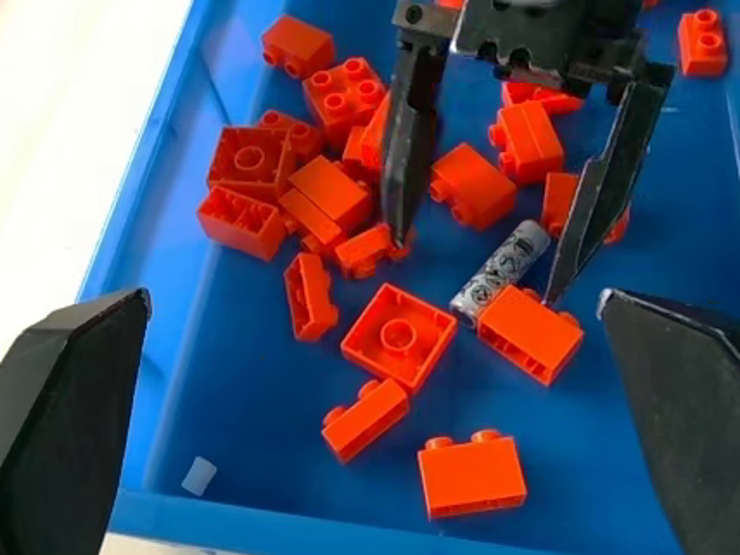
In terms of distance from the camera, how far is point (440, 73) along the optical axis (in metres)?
0.229

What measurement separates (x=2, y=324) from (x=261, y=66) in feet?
0.521

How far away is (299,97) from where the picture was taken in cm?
30.4

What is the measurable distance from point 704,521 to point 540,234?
0.172 metres

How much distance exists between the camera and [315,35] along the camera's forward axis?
0.303 metres

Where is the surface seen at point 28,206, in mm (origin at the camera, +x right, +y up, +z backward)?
(-151, 31, -292)

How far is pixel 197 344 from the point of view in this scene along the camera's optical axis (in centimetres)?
24.4

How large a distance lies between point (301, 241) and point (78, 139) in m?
0.136

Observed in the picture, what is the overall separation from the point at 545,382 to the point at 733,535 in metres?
0.151

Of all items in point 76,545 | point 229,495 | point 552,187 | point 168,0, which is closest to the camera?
point 76,545

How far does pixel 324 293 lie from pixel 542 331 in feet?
0.239

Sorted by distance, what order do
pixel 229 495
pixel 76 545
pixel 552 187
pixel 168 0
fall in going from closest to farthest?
1. pixel 76 545
2. pixel 229 495
3. pixel 552 187
4. pixel 168 0

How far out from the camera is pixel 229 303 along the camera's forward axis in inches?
9.95

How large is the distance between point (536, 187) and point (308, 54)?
11.6 centimetres

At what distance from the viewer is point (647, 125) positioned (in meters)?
0.202

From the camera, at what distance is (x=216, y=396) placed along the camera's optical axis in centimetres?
23.3

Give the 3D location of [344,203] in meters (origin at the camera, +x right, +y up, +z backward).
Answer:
(-0.010, 0.027, -0.253)

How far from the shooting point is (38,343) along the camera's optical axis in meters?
0.073

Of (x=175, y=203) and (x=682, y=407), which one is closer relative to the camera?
(x=682, y=407)

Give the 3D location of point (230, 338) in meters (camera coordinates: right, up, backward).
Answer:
(-0.050, -0.022, -0.244)

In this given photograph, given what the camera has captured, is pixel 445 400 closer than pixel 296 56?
Yes

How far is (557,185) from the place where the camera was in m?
0.247

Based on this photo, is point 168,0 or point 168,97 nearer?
point 168,97
